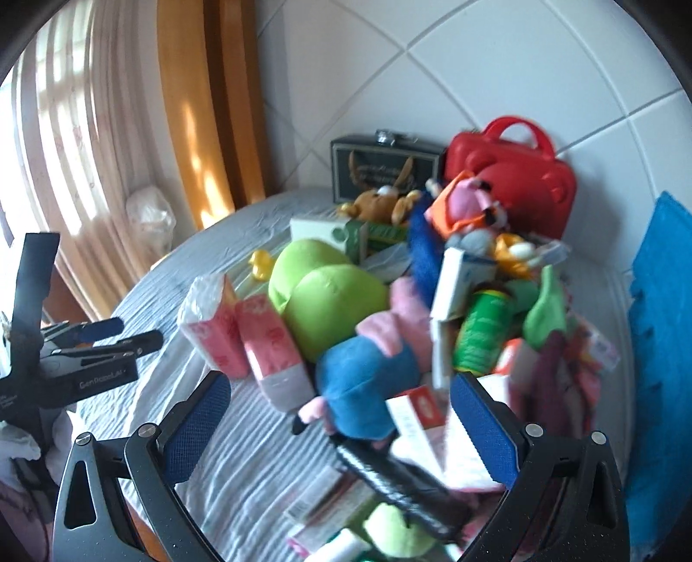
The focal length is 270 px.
What is the depth value of the black brush at pixel 398,483?
17.8 centimetres.
What is the depth value of the tissue packs at pixel 216,324?
25.7 centimetres.
What is the depth value of point 393,501?
16.9 centimetres.
